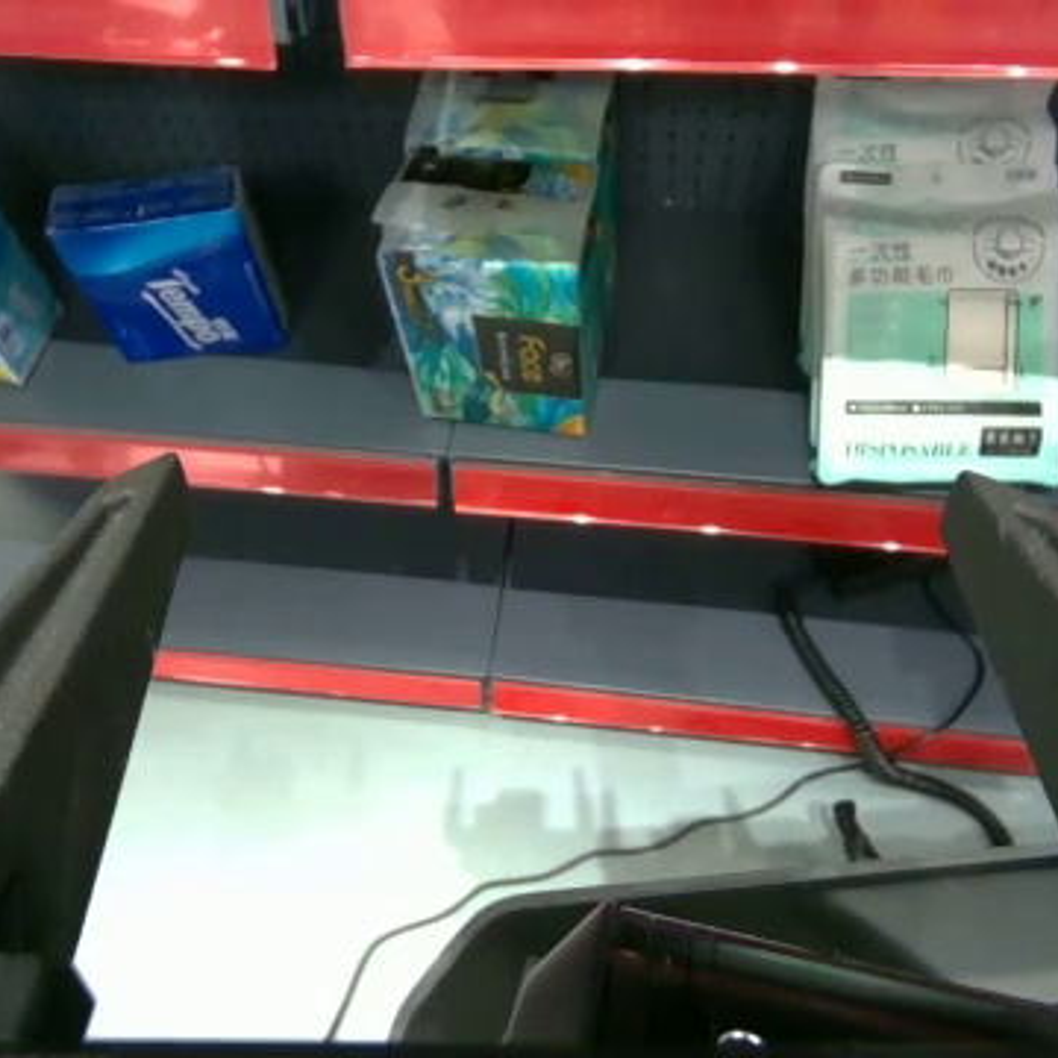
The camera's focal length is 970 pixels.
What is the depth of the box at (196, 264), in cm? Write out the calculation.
Actual size ≈ 14.7 cm
Edges: (77, 279), (266, 256)
Size in pixels = √((266 - 77)² + (279 - 256)²) = 190 px
Distance = focal length × actual size / size in pixels = 970 × 14.7 / 190 = 75.0 cm
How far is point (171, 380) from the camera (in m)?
0.819
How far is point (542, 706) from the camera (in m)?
1.094
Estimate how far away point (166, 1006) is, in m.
1.105
